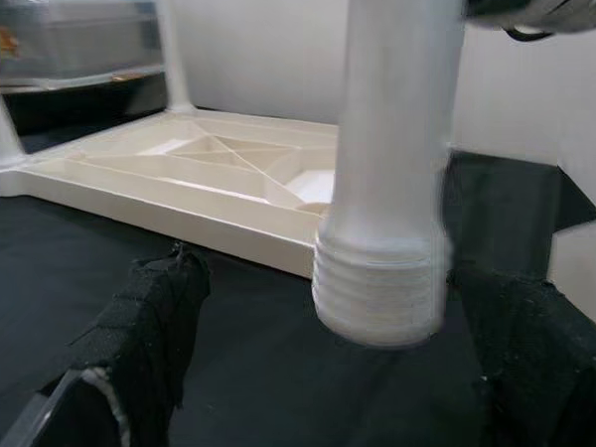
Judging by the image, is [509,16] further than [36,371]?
No

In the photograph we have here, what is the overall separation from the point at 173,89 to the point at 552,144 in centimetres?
63.9

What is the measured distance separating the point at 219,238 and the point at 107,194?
0.493 feet

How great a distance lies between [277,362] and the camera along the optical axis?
27.2 centimetres

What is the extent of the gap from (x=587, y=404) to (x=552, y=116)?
65.7 cm

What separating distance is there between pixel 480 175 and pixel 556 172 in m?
0.111

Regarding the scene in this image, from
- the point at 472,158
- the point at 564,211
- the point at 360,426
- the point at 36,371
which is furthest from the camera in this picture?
the point at 472,158

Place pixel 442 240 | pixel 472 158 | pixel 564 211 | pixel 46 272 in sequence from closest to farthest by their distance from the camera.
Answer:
pixel 442 240 → pixel 46 272 → pixel 564 211 → pixel 472 158

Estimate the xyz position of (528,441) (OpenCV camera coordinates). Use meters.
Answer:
(0.041, 0.039, 0.071)

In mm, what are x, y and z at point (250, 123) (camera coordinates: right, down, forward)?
(-78, -165, 670)

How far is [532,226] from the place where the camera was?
419 millimetres

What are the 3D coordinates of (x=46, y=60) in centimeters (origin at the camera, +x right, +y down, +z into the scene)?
(-43.0, -27.9, 69.5)

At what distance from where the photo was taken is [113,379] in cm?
6.1

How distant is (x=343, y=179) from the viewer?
0.459ft

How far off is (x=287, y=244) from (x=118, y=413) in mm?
292

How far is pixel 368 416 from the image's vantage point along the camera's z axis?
0.768 feet

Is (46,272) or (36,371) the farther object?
(46,272)

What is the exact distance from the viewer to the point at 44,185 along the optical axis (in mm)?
500

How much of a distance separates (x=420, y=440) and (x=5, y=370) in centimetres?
27.4

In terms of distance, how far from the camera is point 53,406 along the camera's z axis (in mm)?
54

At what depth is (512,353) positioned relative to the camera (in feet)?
0.255

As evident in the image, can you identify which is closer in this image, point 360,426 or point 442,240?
point 442,240

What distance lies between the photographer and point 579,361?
0.206ft
